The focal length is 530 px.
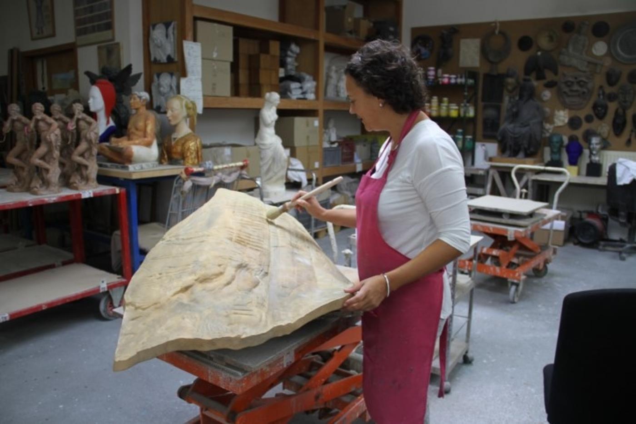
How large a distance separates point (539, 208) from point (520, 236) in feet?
1.41

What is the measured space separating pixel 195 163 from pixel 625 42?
5100 millimetres

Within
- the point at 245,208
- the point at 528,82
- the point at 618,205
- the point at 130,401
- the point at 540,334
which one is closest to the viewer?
the point at 245,208

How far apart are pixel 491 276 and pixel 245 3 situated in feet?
12.1

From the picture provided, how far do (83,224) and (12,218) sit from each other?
3.66 feet

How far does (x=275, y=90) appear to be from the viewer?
5328 millimetres

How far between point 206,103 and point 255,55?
3.24ft

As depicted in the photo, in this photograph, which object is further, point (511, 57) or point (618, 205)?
point (511, 57)

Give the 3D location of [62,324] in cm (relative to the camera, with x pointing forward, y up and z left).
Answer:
(354, -75, 171)

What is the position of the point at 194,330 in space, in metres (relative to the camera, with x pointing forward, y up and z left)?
(1.24, -0.28, 0.29)

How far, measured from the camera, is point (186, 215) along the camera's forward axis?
367 cm

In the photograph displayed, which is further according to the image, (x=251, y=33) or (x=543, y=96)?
(x=543, y=96)

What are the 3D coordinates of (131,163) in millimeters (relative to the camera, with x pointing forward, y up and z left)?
(3828, 352, 1349)

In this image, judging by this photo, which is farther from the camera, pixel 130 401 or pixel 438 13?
pixel 438 13

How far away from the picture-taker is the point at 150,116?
3.98 metres

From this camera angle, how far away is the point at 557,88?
21.2 feet

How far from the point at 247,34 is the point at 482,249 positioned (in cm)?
325

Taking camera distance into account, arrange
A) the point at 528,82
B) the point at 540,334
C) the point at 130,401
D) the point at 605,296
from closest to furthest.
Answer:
the point at 605,296 < the point at 130,401 < the point at 540,334 < the point at 528,82

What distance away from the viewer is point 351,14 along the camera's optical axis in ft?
21.5

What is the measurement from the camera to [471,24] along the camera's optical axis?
6.98m

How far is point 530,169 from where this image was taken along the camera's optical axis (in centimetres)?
600

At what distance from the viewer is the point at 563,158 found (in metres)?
6.50

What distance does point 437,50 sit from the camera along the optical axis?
727 centimetres
